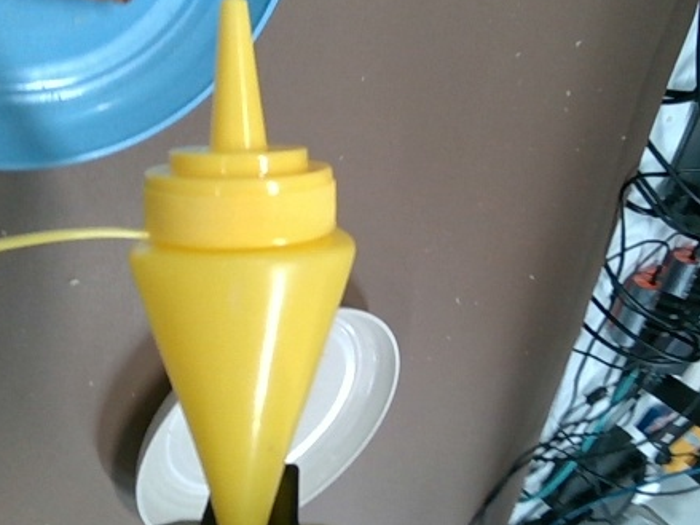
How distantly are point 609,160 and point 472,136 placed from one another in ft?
0.62

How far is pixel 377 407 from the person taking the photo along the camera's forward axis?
464 mm

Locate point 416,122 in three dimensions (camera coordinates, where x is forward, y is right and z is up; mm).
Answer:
(369, 39, 82)

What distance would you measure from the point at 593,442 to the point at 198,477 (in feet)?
2.38

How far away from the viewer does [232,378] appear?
11.4 cm

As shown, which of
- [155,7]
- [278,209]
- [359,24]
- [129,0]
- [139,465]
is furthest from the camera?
[139,465]

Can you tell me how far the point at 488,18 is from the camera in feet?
1.19

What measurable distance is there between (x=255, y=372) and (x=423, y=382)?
0.43 metres

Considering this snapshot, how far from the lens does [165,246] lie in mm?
113

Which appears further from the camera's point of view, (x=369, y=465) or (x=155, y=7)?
(x=369, y=465)

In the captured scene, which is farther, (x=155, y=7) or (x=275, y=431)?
(x=155, y=7)

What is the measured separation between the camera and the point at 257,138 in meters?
0.12

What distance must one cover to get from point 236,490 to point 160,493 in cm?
28.2

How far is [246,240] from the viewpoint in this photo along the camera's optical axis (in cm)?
11.1

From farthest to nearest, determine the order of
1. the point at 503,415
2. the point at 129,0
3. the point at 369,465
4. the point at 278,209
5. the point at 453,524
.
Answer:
the point at 453,524, the point at 503,415, the point at 369,465, the point at 129,0, the point at 278,209

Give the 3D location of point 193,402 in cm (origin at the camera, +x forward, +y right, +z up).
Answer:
(11.8, -3.0, -2.7)

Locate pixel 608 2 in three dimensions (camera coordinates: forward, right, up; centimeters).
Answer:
(42.3, 17.0, 17.2)

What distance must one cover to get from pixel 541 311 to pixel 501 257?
0.418ft

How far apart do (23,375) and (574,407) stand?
2.326 feet

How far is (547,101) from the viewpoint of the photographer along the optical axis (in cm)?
43.8

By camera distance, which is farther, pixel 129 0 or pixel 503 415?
pixel 503 415

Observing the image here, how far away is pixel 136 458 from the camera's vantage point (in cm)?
36.4

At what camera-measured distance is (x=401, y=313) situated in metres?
0.46
